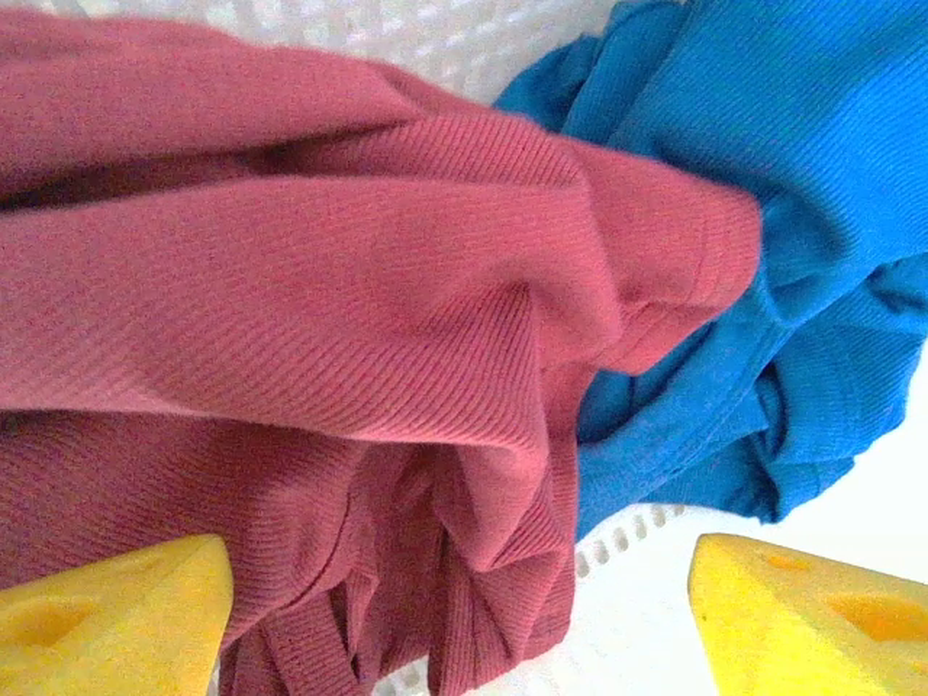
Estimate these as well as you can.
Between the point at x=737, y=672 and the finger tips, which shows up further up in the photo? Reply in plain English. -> In the photo, the finger tips appear further up.
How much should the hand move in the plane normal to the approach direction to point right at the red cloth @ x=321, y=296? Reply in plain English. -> Roughly 0.022 meters left and 0.041 meters up.
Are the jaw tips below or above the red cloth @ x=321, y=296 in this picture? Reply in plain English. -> In the picture, the jaw tips are below the red cloth @ x=321, y=296.
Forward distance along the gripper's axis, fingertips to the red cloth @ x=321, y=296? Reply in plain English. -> Around 0.016 meters forward.
